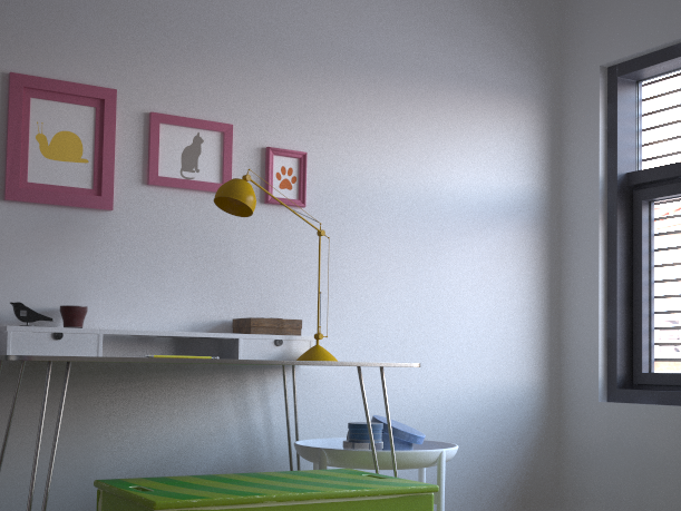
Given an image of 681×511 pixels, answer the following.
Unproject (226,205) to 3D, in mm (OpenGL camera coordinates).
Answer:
(-396, 174, -3461)

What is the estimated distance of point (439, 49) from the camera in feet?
14.4

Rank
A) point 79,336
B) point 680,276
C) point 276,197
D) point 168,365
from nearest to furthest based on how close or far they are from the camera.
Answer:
point 79,336 < point 168,365 < point 276,197 < point 680,276

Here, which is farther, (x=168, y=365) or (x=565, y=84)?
(x=565, y=84)

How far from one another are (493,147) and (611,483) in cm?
159

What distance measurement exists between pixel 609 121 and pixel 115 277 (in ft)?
7.72

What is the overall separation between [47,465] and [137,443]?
33 centimetres

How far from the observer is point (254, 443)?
3.78m

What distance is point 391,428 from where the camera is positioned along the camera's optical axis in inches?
138

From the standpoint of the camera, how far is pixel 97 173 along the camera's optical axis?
3.55 m

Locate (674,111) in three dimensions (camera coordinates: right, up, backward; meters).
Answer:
(1.47, 0.63, -4.35)

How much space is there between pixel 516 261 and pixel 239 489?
2.35 meters

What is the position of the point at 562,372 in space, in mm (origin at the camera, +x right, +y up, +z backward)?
(1038, -548, -4579)

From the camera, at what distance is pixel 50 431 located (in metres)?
3.39

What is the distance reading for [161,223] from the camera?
3.67 meters

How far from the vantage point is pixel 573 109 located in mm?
4657

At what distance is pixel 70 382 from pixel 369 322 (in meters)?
1.25

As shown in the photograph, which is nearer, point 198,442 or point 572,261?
point 198,442

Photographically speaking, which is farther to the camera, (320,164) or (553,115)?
(553,115)

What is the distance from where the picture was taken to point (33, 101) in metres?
3.47

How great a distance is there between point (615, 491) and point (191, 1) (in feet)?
8.83

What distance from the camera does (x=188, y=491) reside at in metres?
2.45

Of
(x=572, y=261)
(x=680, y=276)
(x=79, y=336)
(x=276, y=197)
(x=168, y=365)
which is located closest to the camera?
(x=79, y=336)
